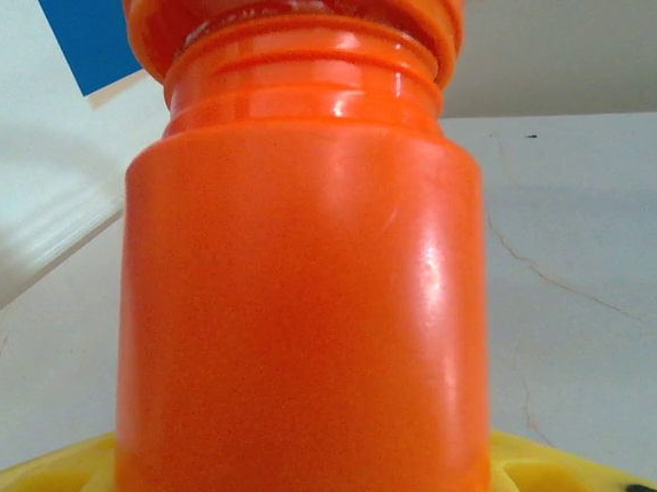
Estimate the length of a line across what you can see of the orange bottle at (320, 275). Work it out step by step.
Real span ≈ 5.2 cm
Opposite edges: (124, 275), (483, 275)
Span in the image = 483 - 124 = 359 px
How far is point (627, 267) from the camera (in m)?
0.294
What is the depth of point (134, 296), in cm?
6.3
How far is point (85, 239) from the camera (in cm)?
50.5
